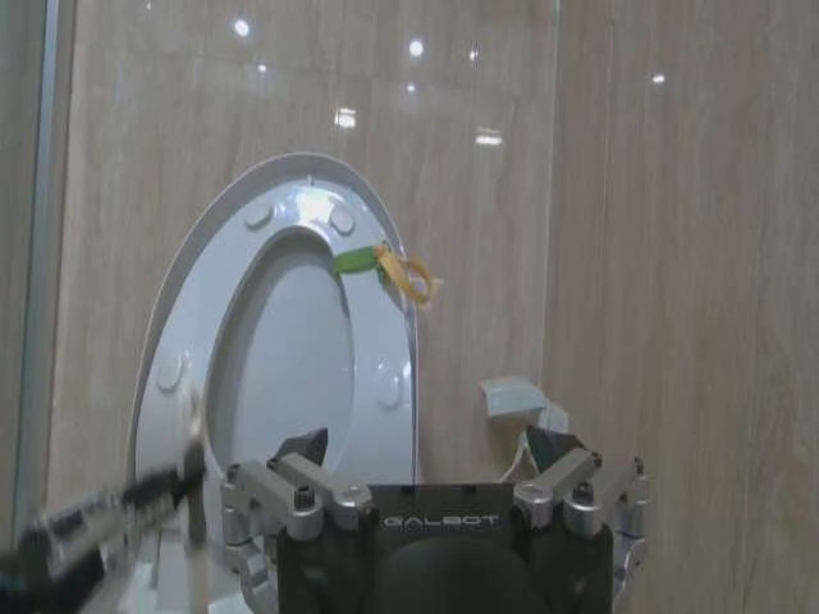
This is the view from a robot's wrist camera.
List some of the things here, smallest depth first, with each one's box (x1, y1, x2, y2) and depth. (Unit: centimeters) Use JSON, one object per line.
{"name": "green and yellow strap", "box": [334, 243, 433, 304], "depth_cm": 59.5}
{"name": "white toilet", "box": [119, 154, 418, 613], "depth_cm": 63.1}
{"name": "white plastic wall fixture", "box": [480, 376, 569, 432], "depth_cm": 81.4}

